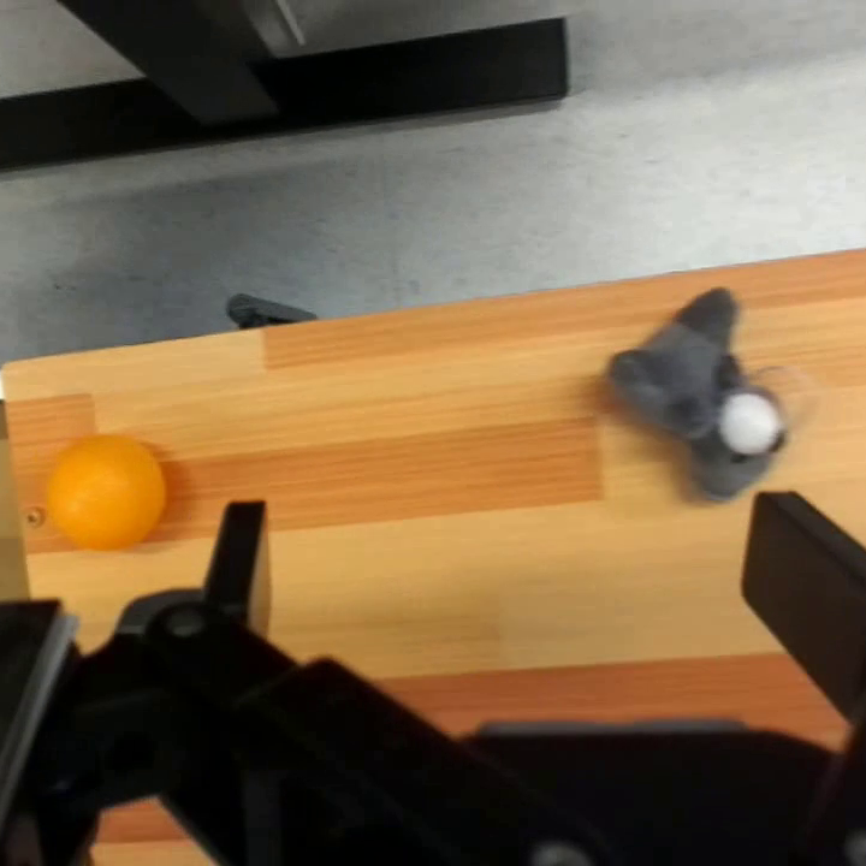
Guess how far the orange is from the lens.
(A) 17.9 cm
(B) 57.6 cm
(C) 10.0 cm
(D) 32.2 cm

(D)

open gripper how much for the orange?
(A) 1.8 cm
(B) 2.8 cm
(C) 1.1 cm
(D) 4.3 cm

(D)

